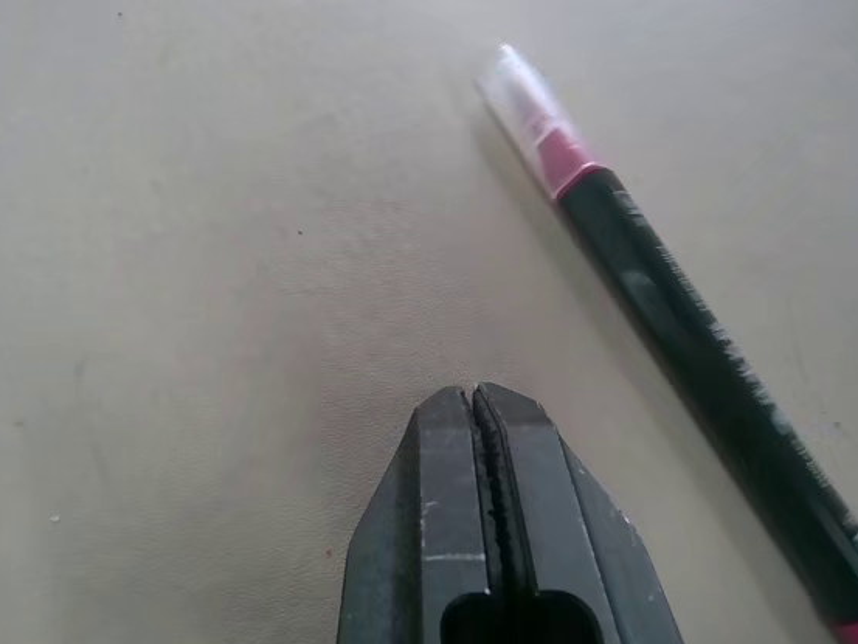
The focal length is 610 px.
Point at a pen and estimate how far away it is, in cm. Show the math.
Pixel: (700, 365)
Endpoints: (688, 408), (750, 367)
Size in the image = sqrt((750 - 688)^2 + (408 - 367)^2) = 74 px
True size ≈ 1.2 cm
Distance from the camera = focal length * true size / size in the image = 610 * 1.2 / 74 = 9.9 cm
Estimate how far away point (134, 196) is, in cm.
12.0
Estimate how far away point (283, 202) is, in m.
0.118
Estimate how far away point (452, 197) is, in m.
0.119
